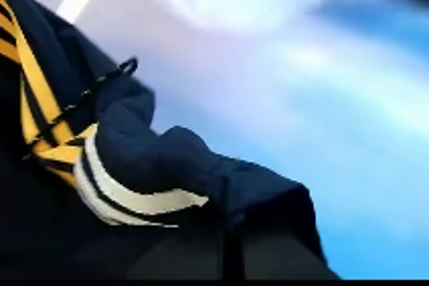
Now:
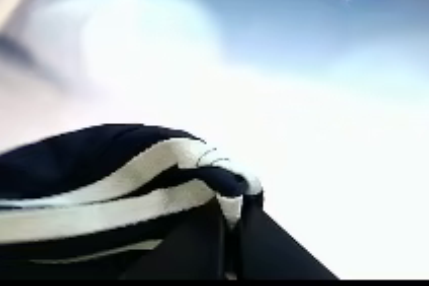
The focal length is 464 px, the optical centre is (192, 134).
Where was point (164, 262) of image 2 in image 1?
on the gripper
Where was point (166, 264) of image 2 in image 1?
on the gripper
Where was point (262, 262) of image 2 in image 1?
on the gripper
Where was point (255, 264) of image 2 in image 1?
on the gripper
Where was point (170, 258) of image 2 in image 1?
on the gripper
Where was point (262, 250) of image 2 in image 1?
on the gripper
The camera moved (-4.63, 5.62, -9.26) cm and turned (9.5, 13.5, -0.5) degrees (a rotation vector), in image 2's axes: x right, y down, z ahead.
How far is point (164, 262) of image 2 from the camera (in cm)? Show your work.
In image 1: it moves with the camera, so can't triangulate
Depth ≈ 11.0 cm
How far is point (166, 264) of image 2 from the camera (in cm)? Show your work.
In image 1: it moves with the camera, so can't triangulate
Depth ≈ 10.9 cm
